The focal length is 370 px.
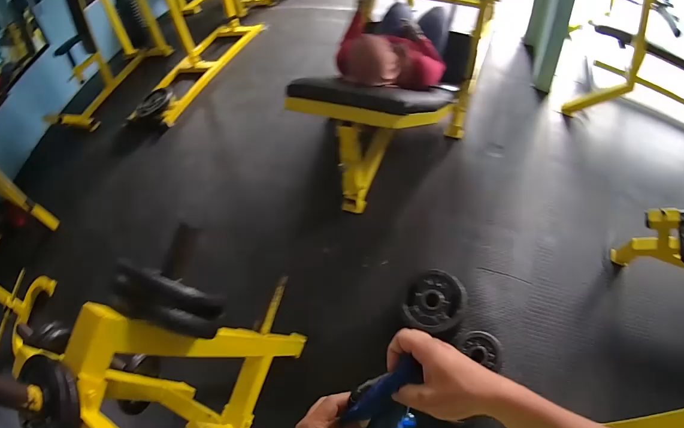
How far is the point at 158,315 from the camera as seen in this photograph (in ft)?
1.84

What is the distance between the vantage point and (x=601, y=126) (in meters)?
1.73

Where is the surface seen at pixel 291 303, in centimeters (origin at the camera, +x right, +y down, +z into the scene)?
(-22.8, 39.0, 159.9)

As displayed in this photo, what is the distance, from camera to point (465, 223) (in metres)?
1.58

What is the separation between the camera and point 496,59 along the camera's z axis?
2209 millimetres

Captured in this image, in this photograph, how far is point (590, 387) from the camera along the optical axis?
45.71 inches

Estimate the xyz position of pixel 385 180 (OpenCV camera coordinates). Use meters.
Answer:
(0.204, -0.157, 1.730)

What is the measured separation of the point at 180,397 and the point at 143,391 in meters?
0.13

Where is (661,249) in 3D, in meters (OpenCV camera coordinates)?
(1.320, 0.117, 1.107)

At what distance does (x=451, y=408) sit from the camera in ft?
0.95

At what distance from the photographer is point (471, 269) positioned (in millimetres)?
1421

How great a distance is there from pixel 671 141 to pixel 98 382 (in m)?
2.74

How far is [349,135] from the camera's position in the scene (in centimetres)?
136.8

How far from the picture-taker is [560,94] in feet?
6.33

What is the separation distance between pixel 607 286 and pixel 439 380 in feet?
4.92
